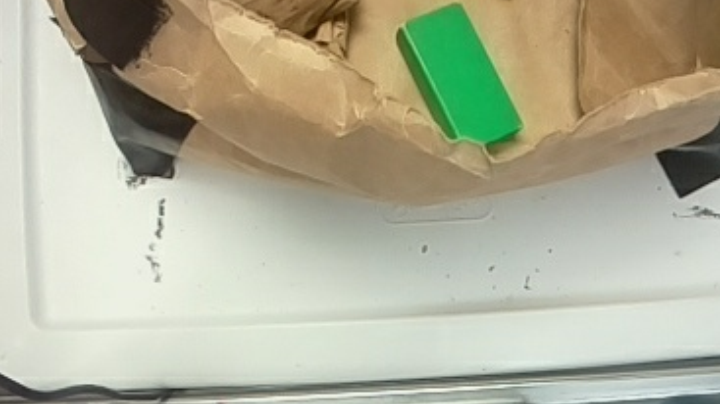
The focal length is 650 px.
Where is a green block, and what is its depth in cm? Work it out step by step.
Location: (458, 75)
Opposite edges: (425, 14), (491, 146)
Span in pixels = sqrt((491 - 425)^2 + (146 - 14)^2) = 148 px
Actual span: about 6.2 cm
Distance from the camera = focal length * actual span / span in pixels = 650 * 6.2 / 148 = 27.2 cm
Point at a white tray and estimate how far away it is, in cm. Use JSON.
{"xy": [420, 279], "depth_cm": 27.8}
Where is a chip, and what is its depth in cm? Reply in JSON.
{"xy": [307, 0], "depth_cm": 26.1}
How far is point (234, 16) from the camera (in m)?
0.160
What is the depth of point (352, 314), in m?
0.277
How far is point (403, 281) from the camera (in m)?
0.278
